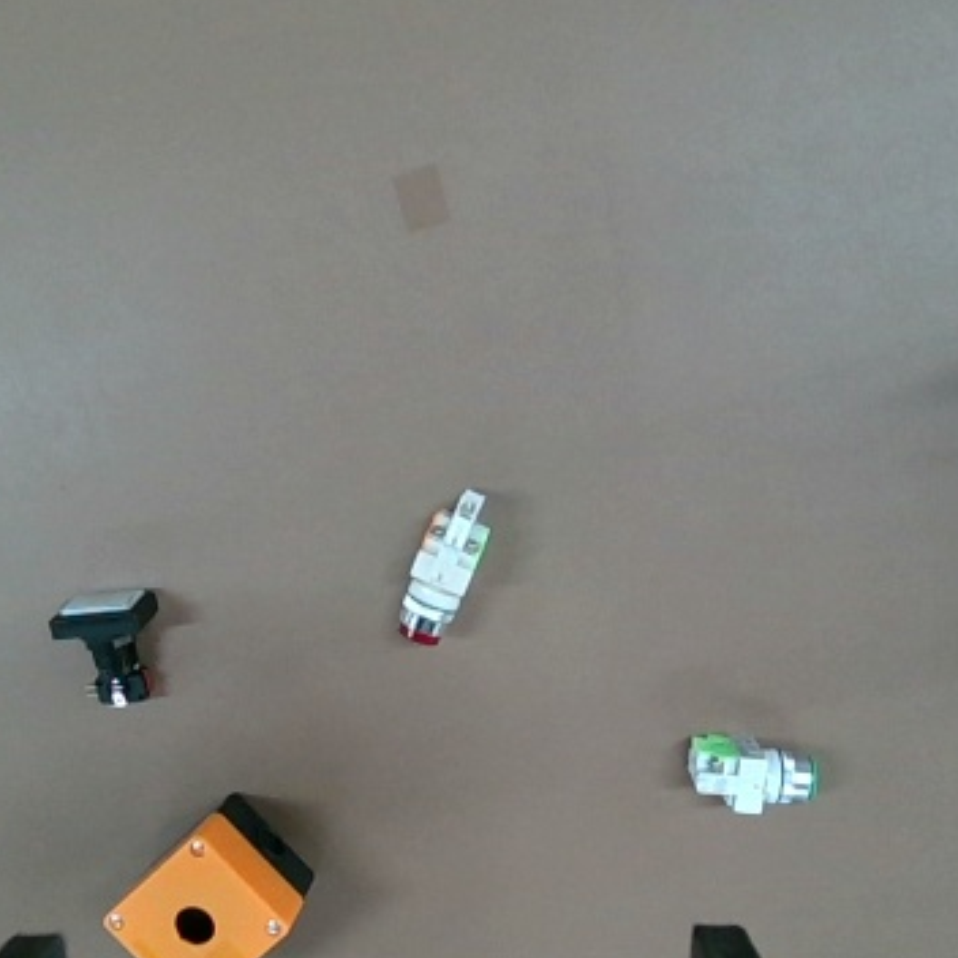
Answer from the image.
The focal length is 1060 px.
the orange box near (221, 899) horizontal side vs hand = left
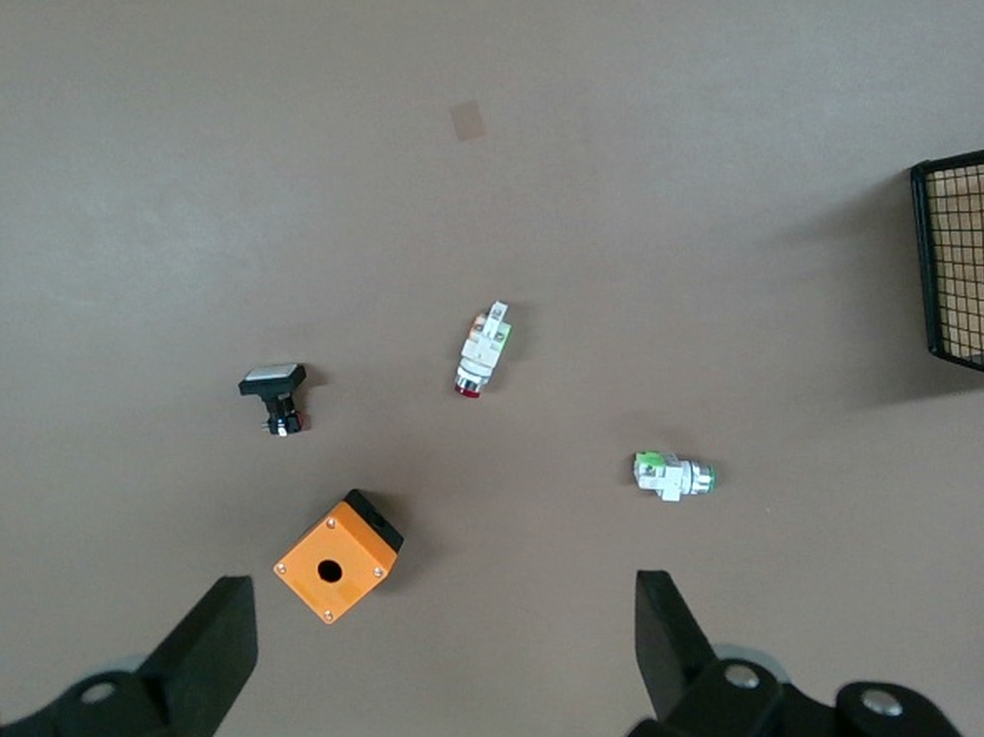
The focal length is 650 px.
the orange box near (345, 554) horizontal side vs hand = left
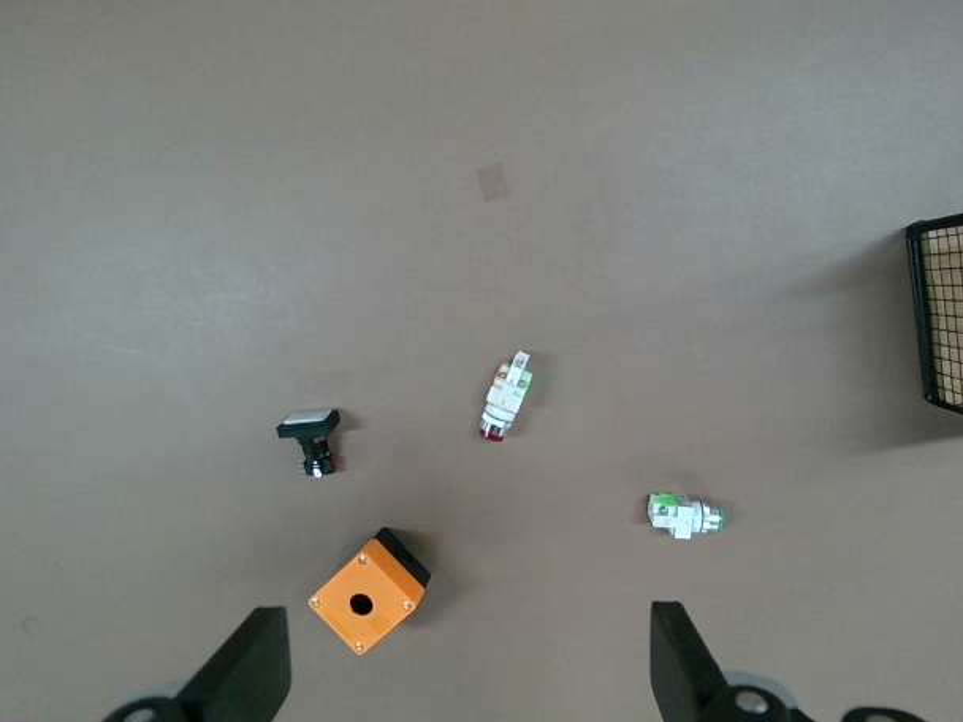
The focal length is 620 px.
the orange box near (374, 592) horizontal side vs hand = left
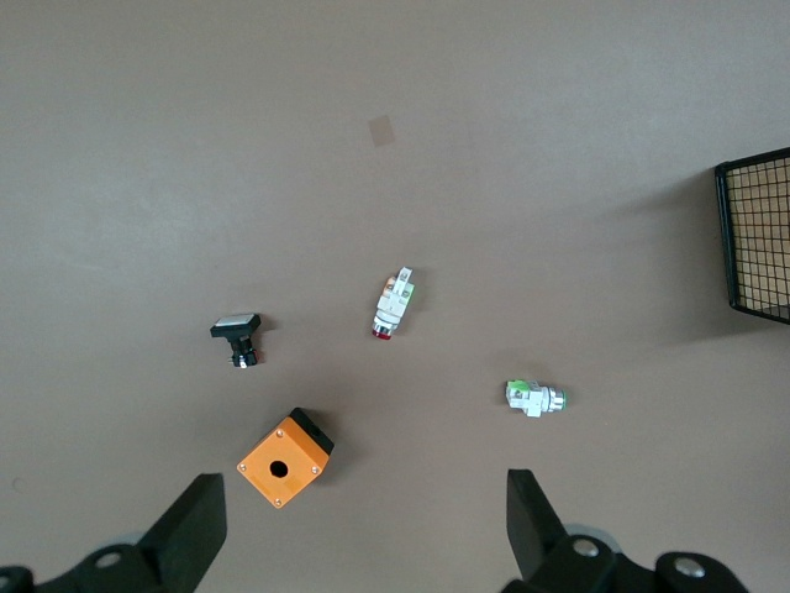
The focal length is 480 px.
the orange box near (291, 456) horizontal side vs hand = left
